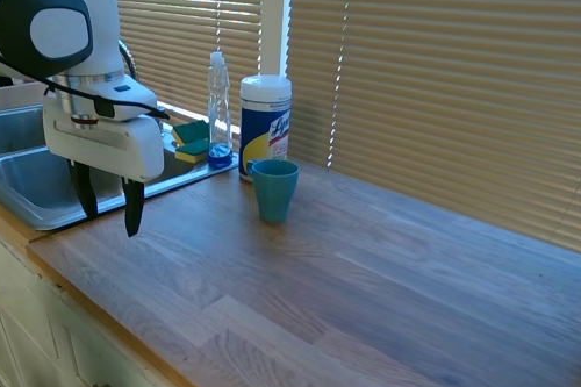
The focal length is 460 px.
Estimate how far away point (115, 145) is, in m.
0.57
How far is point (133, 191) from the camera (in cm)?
61.1
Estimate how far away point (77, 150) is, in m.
0.62
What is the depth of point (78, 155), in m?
0.63
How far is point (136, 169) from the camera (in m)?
0.57
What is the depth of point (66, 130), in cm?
62.3
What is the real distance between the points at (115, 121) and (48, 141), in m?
0.17
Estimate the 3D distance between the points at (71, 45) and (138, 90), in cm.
10.5
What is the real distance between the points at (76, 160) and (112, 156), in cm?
9.1
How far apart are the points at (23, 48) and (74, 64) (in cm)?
6.0
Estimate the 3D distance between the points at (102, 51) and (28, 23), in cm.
11.0
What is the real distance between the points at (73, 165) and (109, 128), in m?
0.13
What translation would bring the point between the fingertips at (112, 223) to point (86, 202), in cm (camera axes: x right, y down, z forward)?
-3.8, -3.1, -0.1
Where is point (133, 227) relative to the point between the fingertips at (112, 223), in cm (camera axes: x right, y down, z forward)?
3.8, 0.7, -3.3
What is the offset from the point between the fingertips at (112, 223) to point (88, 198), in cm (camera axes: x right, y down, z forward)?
-3.5, -3.8, 0.0
